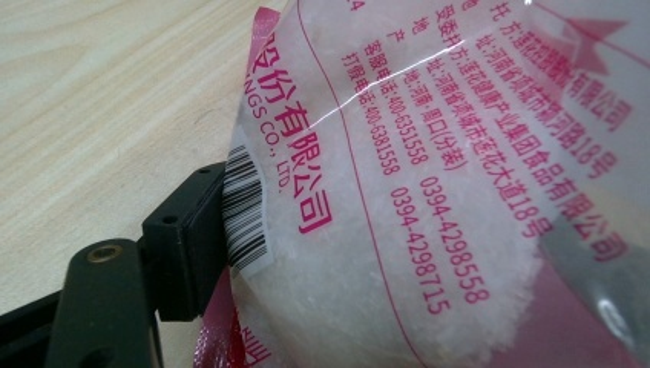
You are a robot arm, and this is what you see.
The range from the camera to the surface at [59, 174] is 0.110 meters.
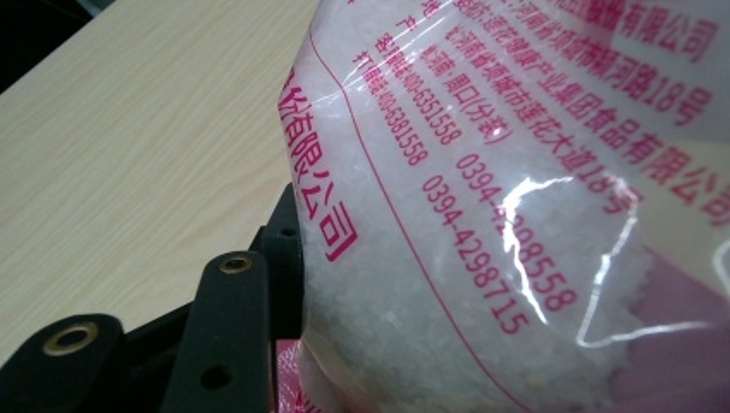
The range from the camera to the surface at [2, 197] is 0.283 meters.
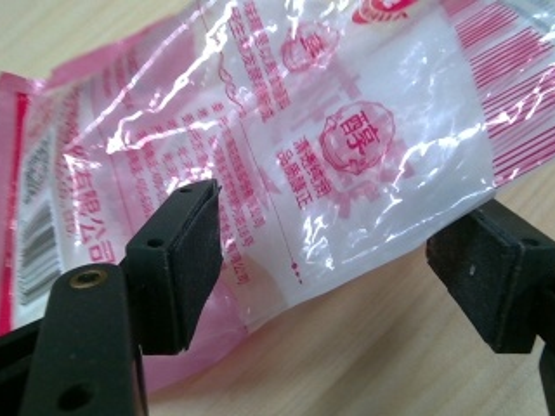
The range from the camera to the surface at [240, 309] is 0.104 meters.
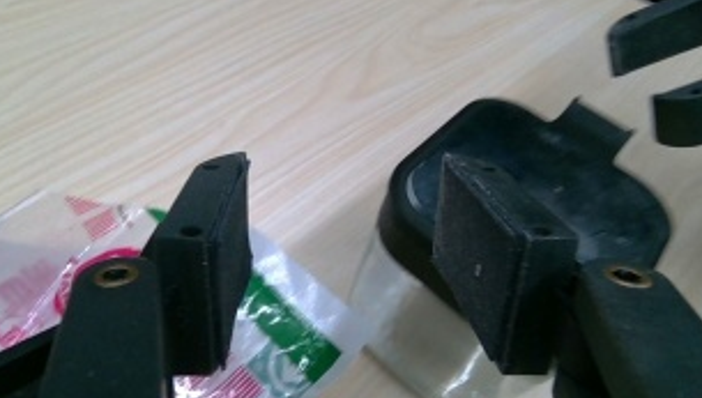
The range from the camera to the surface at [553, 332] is 0.081 meters.
